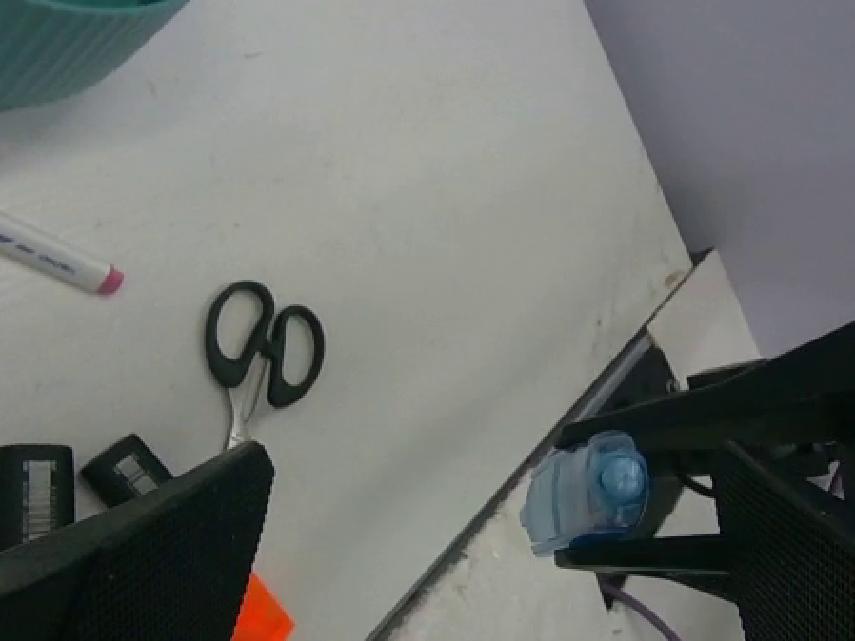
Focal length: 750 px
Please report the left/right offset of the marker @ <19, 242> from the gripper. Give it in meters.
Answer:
0.173 meters to the left
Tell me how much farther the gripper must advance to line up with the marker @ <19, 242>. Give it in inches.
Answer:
About 5.2 inches
